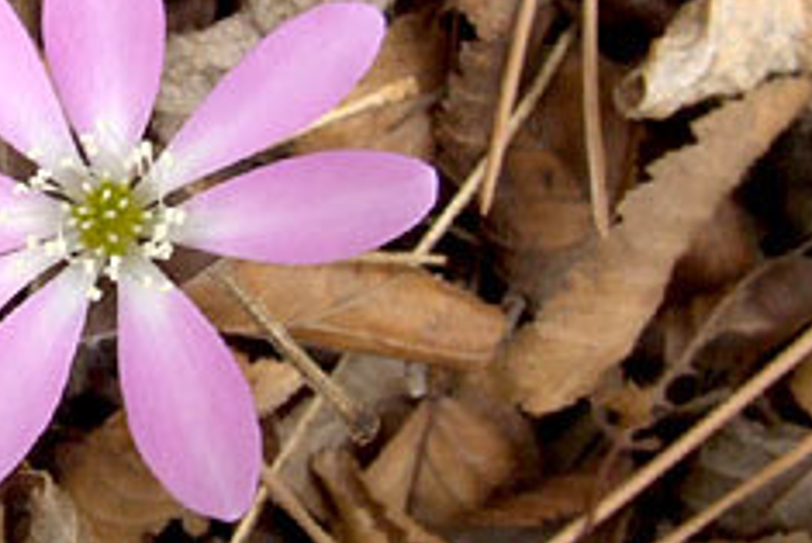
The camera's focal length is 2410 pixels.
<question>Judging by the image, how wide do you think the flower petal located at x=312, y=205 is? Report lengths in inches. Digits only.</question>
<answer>0.2</answer>
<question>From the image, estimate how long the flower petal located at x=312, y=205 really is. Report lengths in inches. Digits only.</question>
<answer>0.5</answer>
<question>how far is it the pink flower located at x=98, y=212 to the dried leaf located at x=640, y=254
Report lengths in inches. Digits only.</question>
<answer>1.3</answer>
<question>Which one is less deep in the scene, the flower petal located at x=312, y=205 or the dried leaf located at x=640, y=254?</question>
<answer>flower petal</answer>
